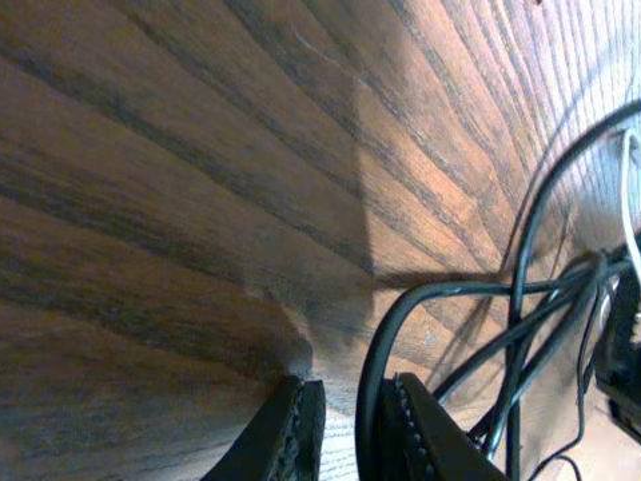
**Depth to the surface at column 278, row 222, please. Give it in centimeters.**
approximately 7.5 centimeters

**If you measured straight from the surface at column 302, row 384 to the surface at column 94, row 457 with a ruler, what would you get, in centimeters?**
approximately 3.8 centimeters

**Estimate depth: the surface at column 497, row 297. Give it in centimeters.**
approximately 16.3 centimeters

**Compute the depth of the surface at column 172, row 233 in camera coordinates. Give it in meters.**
approximately 0.062 meters

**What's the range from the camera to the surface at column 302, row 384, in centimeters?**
approximately 8.9 centimeters

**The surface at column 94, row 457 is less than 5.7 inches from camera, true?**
yep

